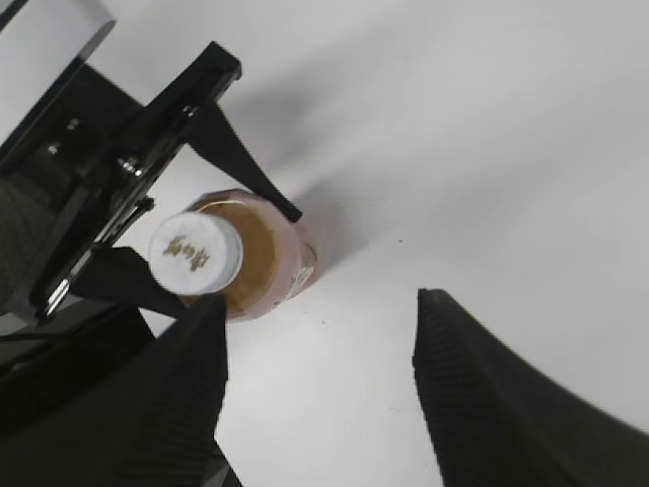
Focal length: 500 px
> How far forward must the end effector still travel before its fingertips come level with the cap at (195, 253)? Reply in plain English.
Along where the gripper points, the separation between its tips and the cap at (195, 253) is 5.9 centimeters.
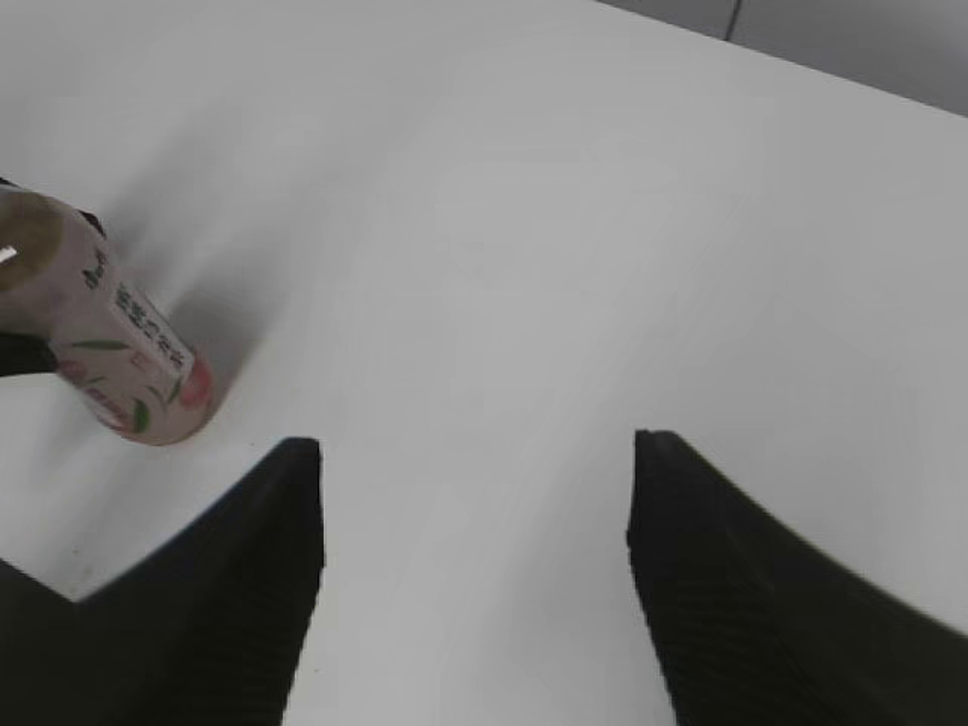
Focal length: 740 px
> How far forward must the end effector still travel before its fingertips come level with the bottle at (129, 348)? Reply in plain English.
Along where the gripper points, the separation between its tips and the bottle at (129, 348) is 22.5 centimeters.
